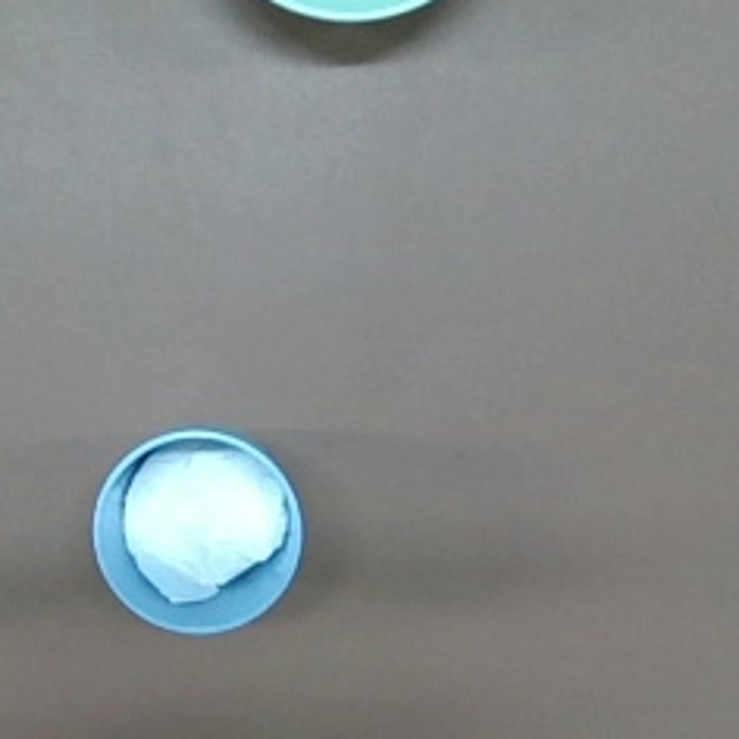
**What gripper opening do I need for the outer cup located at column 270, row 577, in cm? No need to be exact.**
I'd say 8 cm.

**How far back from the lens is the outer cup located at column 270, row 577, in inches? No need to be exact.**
Roughly 19 in from the viewpoint.

